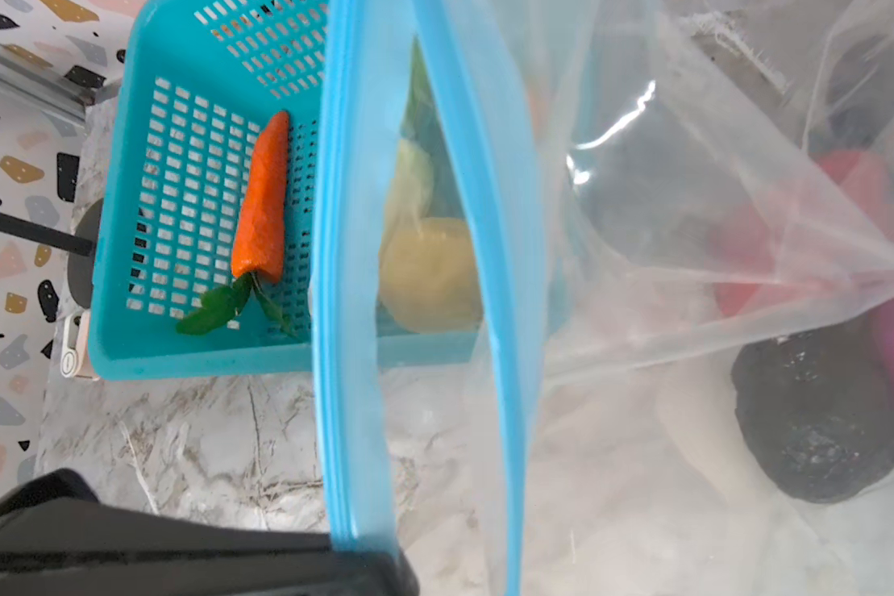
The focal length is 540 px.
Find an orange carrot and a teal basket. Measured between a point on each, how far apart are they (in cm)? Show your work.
Orange carrot: pixel (262, 214), depth ≈ 41.8 cm
Teal basket: pixel (225, 53), depth ≈ 41.1 cm
Offset across the image ≈ 11.5 cm
Depth offset = 41.8 − 41.1 = 0.7 cm
Straight-line distance = √(offset across the image² + depth offset²) = √(11.5² + 0.7²) = 11.5 cm
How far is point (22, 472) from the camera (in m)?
0.63
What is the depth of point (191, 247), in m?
0.41
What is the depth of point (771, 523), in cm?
26.2
